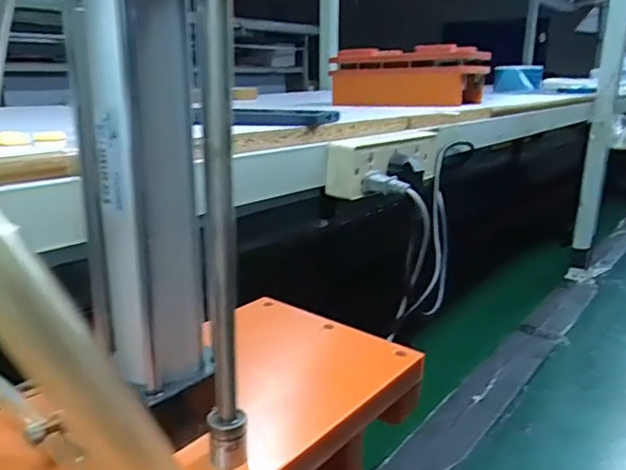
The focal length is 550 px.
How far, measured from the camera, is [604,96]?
132.2cm

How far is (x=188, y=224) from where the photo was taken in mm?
210

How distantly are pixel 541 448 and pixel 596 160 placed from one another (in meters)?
0.863

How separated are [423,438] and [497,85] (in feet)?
3.897

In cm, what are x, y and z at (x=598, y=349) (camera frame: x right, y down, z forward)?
(55.1, 22.0, 106.6)

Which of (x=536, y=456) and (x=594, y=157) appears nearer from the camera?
(x=536, y=456)

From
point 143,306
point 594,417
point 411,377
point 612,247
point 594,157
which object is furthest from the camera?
point 612,247

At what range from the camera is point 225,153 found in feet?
0.599

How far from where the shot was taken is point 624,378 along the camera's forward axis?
960 millimetres

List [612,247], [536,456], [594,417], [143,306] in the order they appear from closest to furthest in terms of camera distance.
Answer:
[143,306]
[536,456]
[594,417]
[612,247]

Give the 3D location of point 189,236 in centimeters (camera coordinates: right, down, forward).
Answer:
(-4.7, 0.0, 21.1)

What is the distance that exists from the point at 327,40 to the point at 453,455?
4.686ft

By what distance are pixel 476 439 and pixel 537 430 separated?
0.313 ft

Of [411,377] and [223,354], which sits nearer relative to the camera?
[223,354]

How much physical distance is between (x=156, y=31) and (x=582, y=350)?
3.544 ft

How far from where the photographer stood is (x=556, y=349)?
1.052 meters

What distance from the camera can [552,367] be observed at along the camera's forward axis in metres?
0.988

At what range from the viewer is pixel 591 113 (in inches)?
52.57

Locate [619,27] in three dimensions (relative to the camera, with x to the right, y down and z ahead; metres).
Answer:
(0.681, -0.460, 1.230)

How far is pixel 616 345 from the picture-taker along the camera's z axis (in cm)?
111.2

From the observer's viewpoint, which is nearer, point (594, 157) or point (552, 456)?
point (552, 456)

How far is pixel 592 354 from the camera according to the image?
104.4 centimetres

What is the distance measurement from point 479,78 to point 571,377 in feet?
1.782
